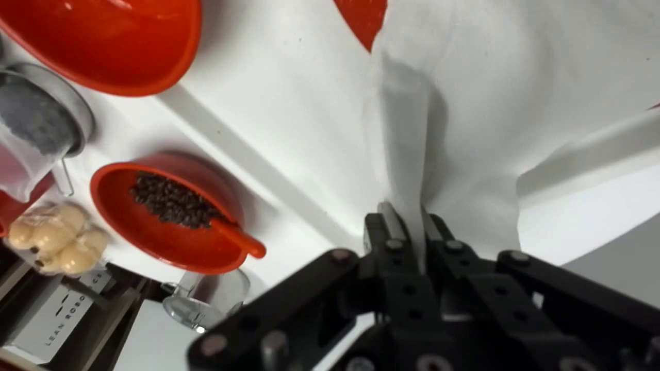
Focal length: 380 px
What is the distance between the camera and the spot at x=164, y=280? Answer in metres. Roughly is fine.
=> Depth: 0.59 metres.
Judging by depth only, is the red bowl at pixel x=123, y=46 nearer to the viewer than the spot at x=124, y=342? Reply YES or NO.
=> YES
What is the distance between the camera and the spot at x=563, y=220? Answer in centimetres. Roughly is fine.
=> Close to 32 centimetres.
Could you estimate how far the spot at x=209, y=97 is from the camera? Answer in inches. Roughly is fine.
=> I'd say 12 inches.
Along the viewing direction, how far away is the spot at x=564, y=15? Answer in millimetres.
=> 179 millimetres from the camera.
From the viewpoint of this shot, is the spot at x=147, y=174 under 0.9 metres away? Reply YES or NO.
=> YES
